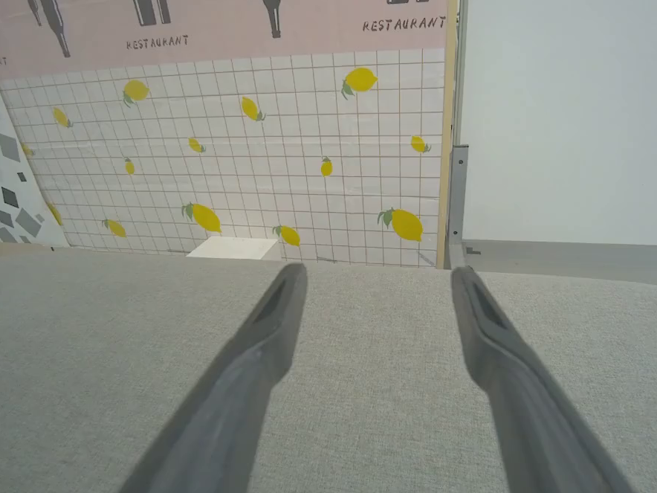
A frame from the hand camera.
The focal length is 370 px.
> Estimate the true distance between point (131, 440) and point (399, 245). [mm]
799 mm
> How far back from the lens is point (131, 440)? [mm]
277 mm
> Where along the depth axis is point (182, 239), counting from the camera? [mm]
1194 mm
